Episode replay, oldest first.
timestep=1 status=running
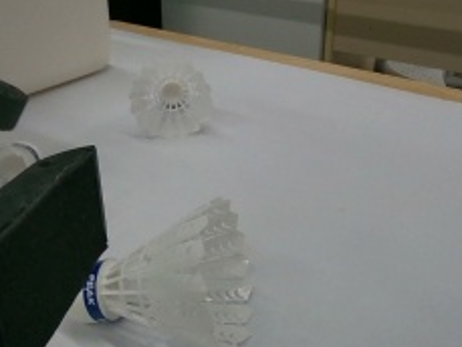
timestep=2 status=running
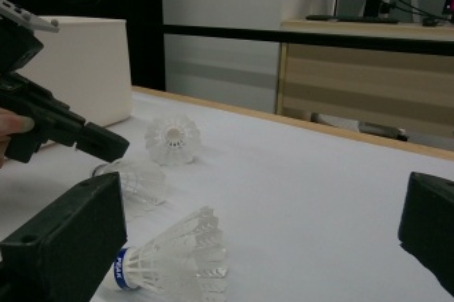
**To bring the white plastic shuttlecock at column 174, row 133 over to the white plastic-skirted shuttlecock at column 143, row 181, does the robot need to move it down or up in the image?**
down

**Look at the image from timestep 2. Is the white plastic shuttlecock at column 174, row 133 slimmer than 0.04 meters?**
no

